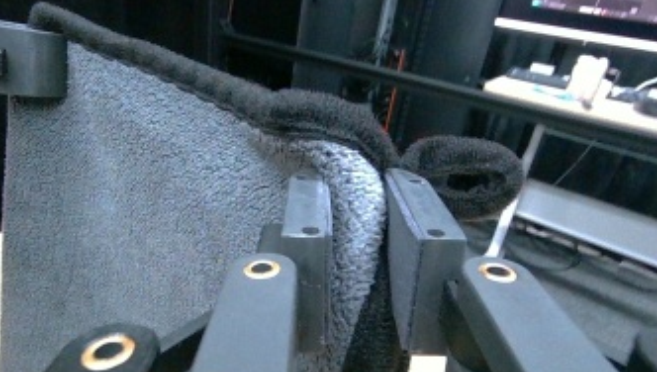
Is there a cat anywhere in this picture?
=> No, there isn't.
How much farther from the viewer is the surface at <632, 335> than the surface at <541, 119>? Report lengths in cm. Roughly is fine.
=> 45 cm.
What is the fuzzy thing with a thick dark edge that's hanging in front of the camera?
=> A towel or cloth
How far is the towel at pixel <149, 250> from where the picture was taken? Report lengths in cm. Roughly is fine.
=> 15 cm.
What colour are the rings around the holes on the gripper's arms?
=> The rings are a gold or copper colour.
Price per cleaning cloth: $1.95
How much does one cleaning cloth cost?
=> $1.95
